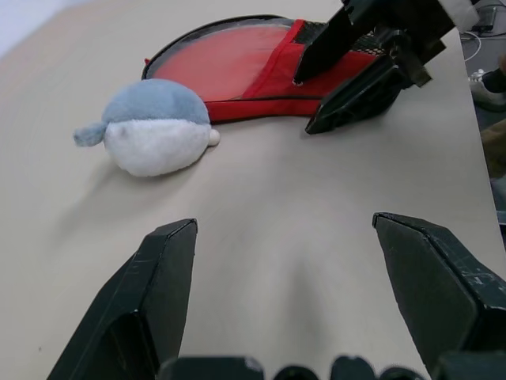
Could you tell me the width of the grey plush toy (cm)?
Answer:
7.4cm
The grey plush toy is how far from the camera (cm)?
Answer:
20.3cm
